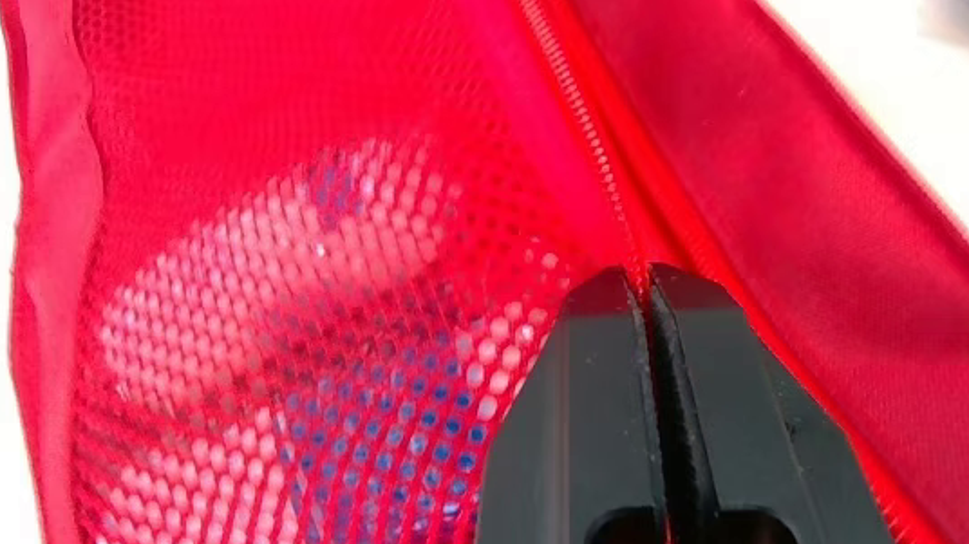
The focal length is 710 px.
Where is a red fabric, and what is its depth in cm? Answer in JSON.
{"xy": [378, 62], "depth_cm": 12.9}
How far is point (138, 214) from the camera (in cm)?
13.7
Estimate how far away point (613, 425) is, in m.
0.063
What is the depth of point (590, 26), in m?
0.148
